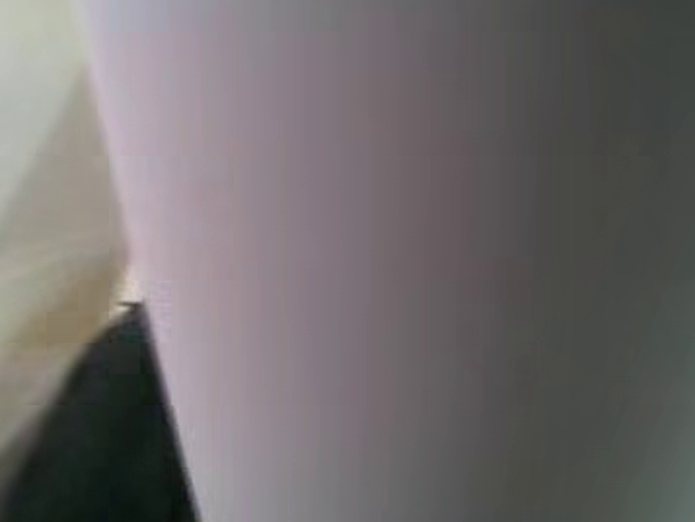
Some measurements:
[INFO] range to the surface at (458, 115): 4.3 centimeters
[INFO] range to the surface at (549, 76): 4.2 centimeters
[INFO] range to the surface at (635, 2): 4.0 centimeters
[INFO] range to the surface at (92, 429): 6.1 centimeters
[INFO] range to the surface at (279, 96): 4.6 centimeters
